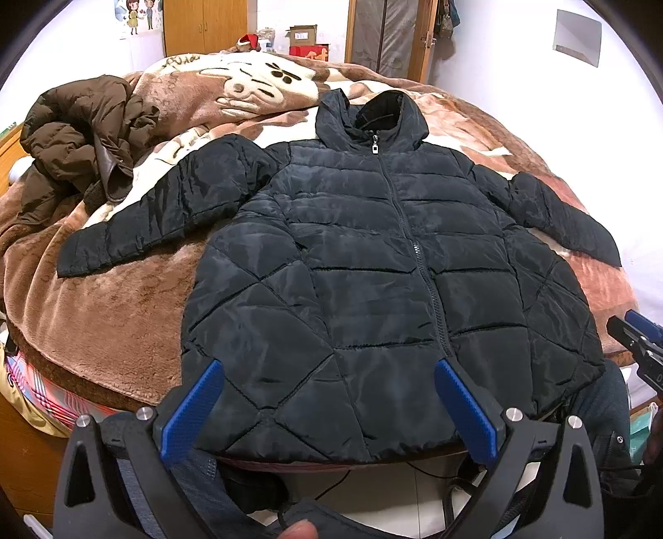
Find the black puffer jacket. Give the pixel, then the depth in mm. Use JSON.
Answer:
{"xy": [373, 257], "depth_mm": 283}

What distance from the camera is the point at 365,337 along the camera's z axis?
9.05 inches

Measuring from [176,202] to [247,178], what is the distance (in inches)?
4.58

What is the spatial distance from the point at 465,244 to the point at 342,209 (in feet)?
0.575

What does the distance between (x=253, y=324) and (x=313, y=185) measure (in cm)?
24.9

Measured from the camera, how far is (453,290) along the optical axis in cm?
26.0

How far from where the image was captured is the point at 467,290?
0.849ft

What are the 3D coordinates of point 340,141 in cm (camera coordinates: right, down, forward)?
(2.5, -28.6, 45.1)

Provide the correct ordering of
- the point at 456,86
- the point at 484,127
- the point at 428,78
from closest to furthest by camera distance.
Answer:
the point at 484,127 < the point at 456,86 < the point at 428,78

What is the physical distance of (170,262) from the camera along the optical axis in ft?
0.996

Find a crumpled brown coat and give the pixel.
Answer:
(79, 137)

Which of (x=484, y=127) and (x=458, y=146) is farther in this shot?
(x=484, y=127)

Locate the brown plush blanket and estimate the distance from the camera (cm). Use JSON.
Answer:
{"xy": [124, 324], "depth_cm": 23.1}

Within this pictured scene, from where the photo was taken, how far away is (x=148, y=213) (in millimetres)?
323

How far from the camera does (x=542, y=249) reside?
0.936 ft

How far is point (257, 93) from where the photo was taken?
0.573 m

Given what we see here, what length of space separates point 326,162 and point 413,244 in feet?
0.730

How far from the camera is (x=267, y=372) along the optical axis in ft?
0.604

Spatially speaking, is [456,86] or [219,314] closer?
[219,314]

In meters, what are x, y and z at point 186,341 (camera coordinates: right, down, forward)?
(-0.120, 0.048, 0.188)
